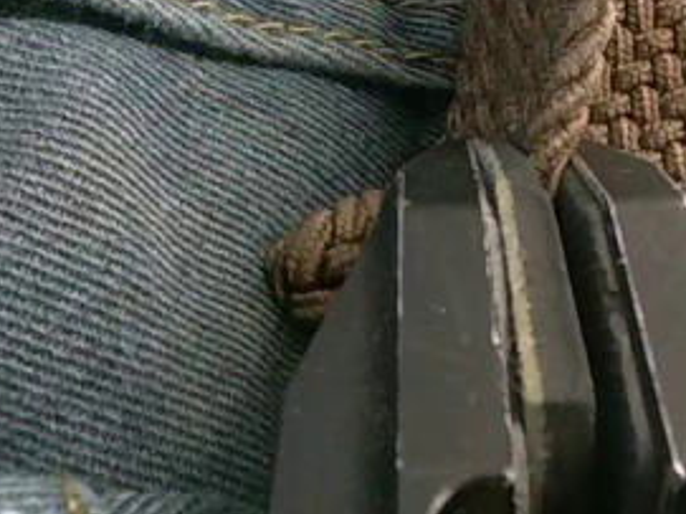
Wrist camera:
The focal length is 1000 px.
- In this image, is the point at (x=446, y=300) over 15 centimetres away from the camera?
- No.
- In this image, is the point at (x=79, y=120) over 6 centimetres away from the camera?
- Yes.
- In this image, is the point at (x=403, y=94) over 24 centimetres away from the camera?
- No.
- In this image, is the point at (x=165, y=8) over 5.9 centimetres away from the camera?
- Yes.
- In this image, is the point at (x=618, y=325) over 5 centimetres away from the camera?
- Yes.
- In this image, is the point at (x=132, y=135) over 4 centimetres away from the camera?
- Yes.
